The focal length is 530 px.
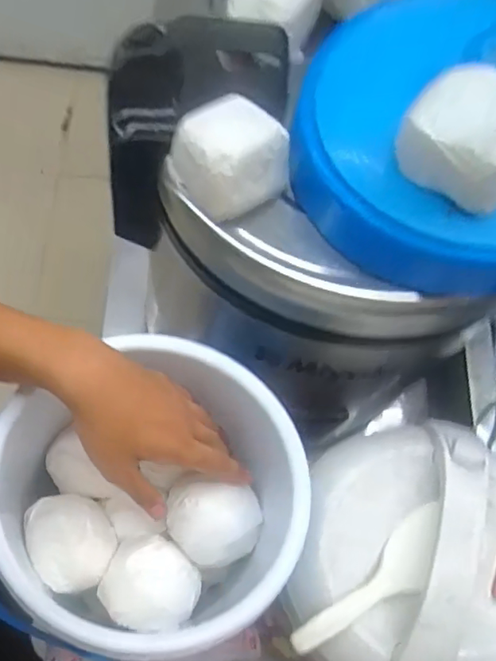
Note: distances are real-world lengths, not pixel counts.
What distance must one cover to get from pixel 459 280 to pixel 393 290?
4.4cm

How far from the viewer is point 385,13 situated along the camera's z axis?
0.53 metres

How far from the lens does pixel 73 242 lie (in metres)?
2.32

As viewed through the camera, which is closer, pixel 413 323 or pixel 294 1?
pixel 413 323

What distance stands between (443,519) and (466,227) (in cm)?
22.0

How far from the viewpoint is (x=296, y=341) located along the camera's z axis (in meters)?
0.49

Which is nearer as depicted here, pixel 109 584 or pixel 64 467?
pixel 109 584

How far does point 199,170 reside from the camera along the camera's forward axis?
0.44 m

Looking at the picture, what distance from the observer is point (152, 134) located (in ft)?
1.60

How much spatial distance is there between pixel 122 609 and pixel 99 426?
162 mm

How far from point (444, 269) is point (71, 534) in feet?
1.15

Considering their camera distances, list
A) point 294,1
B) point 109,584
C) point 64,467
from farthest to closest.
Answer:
1. point 294,1
2. point 64,467
3. point 109,584

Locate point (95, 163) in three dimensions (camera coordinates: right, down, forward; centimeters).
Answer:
(-59.1, -57.0, 210.6)

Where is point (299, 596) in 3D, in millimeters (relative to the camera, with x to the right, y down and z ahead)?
(43, 224, 418)

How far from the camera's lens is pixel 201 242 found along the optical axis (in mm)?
484

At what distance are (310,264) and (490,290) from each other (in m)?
0.13

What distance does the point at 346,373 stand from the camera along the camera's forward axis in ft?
1.75

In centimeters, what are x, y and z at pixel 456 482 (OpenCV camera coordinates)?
(17.0, 13.7, 47.7)

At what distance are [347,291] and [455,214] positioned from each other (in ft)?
0.27

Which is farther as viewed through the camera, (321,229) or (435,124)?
(321,229)

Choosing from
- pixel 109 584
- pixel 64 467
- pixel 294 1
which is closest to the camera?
pixel 109 584

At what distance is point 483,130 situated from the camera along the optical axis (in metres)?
0.40

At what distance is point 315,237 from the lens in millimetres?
476
